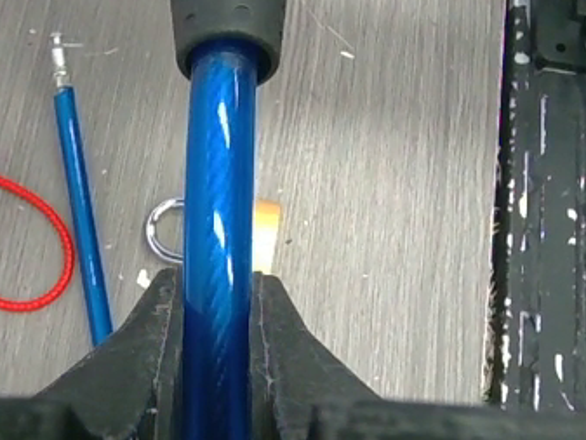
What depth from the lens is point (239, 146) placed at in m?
0.119

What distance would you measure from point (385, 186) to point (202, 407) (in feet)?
1.002

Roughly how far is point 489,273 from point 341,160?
0.105m

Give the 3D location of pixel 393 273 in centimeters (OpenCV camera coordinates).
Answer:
(5.5, 3.0, 39.0)

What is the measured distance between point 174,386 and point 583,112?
1.295ft

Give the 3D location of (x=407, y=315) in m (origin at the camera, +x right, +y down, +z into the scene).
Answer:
(0.062, 0.053, 0.385)

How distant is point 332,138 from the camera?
408 millimetres

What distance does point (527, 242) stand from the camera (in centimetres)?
40.5

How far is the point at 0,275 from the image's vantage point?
361 millimetres

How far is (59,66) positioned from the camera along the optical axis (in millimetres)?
397

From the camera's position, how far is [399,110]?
0.418m

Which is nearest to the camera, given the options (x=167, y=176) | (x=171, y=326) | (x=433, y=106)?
(x=171, y=326)

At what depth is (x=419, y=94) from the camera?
0.423 meters

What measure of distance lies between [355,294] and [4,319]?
193mm

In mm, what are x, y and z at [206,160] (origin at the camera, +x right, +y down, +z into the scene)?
(-15, -10, 118)

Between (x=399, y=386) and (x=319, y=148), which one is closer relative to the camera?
(x=399, y=386)

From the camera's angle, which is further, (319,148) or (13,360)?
(319,148)

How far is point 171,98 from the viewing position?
40.2cm

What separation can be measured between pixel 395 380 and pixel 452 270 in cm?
7.0

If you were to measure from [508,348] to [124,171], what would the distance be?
0.773ft

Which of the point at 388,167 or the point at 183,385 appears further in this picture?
the point at 388,167

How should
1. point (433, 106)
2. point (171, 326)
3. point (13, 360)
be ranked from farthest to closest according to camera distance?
point (433, 106)
point (13, 360)
point (171, 326)

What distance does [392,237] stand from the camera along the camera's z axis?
39.6cm
